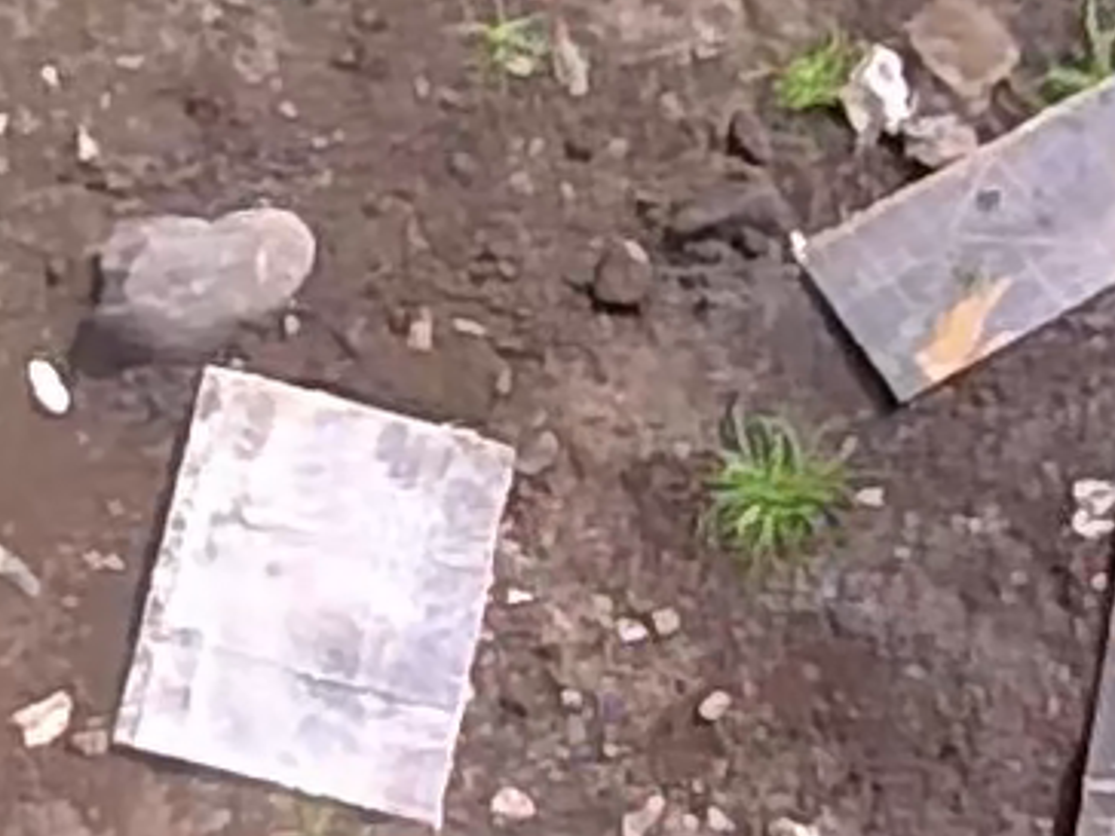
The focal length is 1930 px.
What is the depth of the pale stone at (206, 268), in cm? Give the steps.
Opposite edges: (97, 290), (313, 267)
Physical size: about 17.0 cm
Apparent size = sqrt((313 - 97)^2 + (290 - 267)^2) = 217 px
Depth = focal length * physical size / apparent size = 1930 * 17.0 / 217 = 151.2 cm
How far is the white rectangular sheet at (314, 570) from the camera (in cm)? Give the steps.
Opposite edges: (366, 404), (273, 789)
Physical size: about 30.6 cm
Apparent size = sqrt((366 - 273)^2 + (789 - 404)^2) = 396 px
Depth = focal length * physical size / apparent size = 1930 * 30.6 / 396 = 149.1 cm
